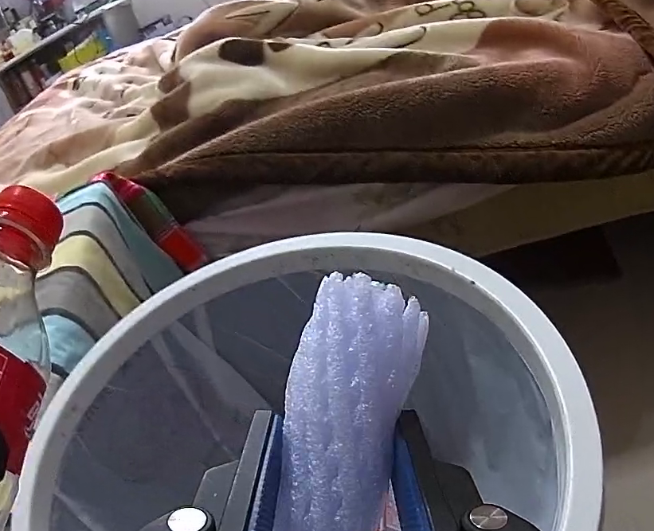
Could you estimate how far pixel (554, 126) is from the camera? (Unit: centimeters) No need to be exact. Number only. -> 47
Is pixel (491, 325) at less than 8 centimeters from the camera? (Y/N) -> N.
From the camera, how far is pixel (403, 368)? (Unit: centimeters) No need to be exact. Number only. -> 11
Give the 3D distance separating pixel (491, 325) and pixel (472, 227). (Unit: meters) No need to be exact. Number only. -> 0.35
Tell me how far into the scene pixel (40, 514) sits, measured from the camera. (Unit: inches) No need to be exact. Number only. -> 7
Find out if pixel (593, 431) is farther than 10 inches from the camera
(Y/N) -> N.
